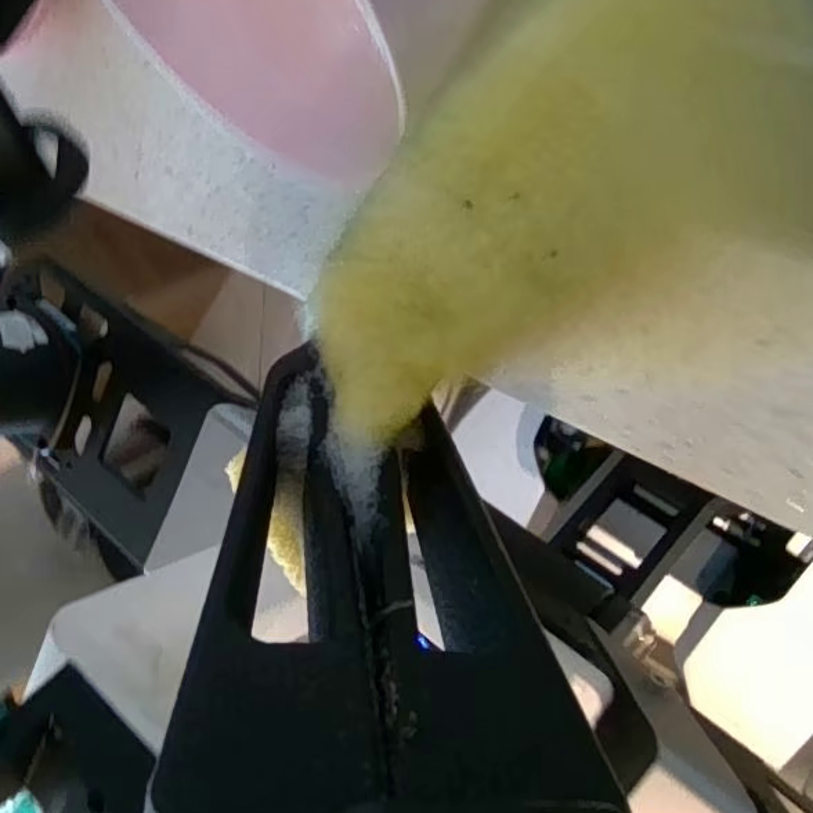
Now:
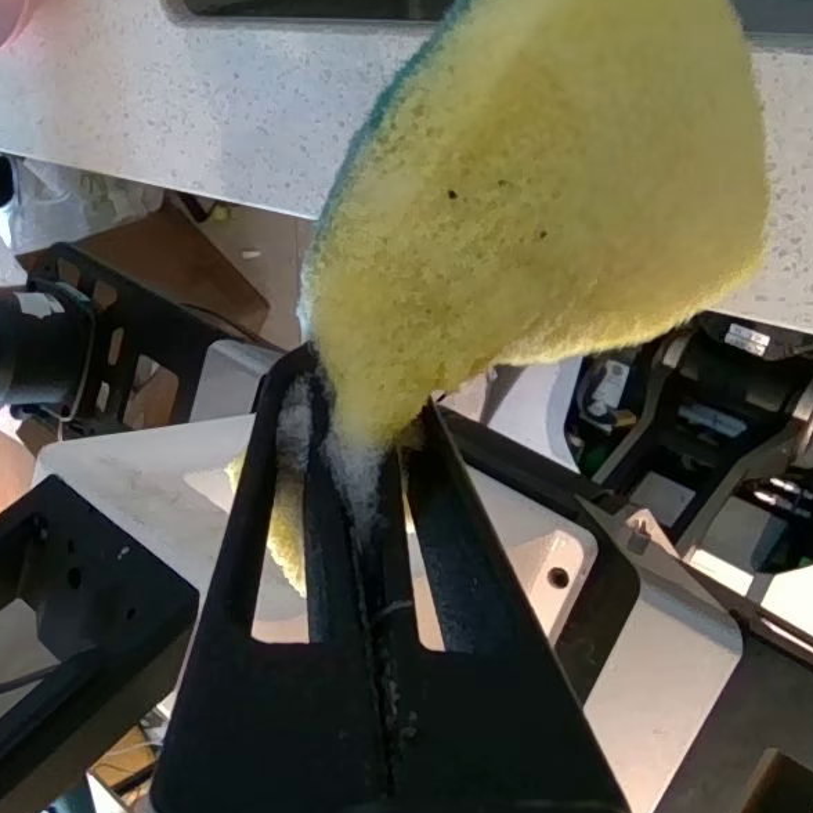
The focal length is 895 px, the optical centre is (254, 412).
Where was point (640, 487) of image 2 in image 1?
[609, 511]
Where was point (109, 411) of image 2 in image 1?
[90, 448]
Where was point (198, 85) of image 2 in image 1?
[232, 147]
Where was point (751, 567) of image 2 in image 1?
[698, 588]
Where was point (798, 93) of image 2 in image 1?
out of view
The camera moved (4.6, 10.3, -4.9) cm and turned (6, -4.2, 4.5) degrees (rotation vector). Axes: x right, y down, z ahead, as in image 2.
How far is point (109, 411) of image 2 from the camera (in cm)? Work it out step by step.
In image 1: (90, 448)
Lens distortion: small
Corrected for the turn = (90, 448) rotated by (-6, 4.2, -4.5) degrees = (163, 552)
Disparity in y = 552 - 411 = 141 px
Pixels from centre = 552 - 412 = 140 px
Depth = (focal length * move down - pixels from centre * move ahead) / disparity = (895 * 10.3 - 140 * (-4.9)) / 141 = (9218.5 - (-686)) / 141 = 9904.5 / 141 = 70.2 cm
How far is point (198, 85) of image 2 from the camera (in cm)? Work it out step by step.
In image 1: (232, 147)
Lens distortion: small
Corrected for the turn = (232, 147) rotated by (-6, 4.2, -4.5) degrees = (281, 246)
Disparity in y = 246 - 85 = 161 px
Pixels from centre = 246 - 412 = -166 px
Depth = (focal length * move down - pixels from centre * move ahead) / disparity = (895 * 10.3 - (-166) * (-4.9)) / 161 = (9218.5 - 813.4) / 161 = 8405.1 / 161 = 52.2 cm
